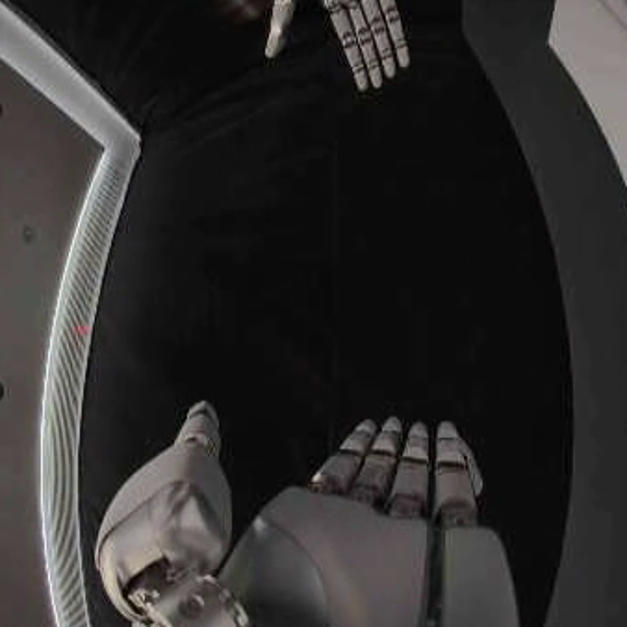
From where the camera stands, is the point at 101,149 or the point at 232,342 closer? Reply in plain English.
That would be the point at 232,342.
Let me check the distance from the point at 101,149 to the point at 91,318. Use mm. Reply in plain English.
The distance is about 954 mm.
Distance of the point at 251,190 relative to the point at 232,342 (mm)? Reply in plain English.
Around 453 mm, point to point.
